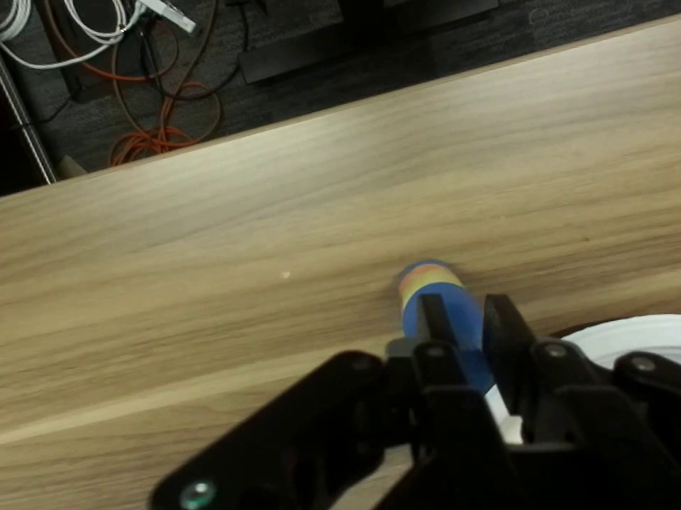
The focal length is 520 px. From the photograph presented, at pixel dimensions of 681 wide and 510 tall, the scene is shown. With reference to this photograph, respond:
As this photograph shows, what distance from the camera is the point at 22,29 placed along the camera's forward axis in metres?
1.355

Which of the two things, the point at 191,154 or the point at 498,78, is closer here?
the point at 498,78

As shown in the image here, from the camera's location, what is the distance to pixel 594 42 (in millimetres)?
241

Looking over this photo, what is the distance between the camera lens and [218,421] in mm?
292

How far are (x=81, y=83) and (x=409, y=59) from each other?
83.6 cm

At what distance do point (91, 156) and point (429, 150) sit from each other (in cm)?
135.6

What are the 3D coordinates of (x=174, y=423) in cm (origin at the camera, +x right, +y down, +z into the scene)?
(-9.2, 9.4, 29.4)

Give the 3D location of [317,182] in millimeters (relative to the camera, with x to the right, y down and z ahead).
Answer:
(-11, -37, 264)

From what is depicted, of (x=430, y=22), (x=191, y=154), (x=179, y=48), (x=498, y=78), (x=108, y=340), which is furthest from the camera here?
(x=179, y=48)

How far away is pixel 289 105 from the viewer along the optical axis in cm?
132.3

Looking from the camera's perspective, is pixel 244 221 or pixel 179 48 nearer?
pixel 244 221

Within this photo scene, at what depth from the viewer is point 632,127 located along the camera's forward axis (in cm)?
24.5

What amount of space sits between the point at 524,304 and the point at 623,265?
53 mm

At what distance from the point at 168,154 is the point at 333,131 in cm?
8.5

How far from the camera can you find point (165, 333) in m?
0.286

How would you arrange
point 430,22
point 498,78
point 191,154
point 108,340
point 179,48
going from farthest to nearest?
point 179,48 > point 430,22 > point 108,340 > point 191,154 > point 498,78

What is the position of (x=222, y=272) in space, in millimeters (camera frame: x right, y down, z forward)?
(-62, 9, 277)

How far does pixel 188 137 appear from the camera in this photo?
136.6cm

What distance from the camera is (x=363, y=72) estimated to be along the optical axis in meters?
1.289

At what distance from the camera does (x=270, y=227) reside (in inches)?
10.64

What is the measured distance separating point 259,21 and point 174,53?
23.1 centimetres

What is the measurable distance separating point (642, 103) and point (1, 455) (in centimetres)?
39.1

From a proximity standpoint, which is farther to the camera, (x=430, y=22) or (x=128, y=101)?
(x=128, y=101)
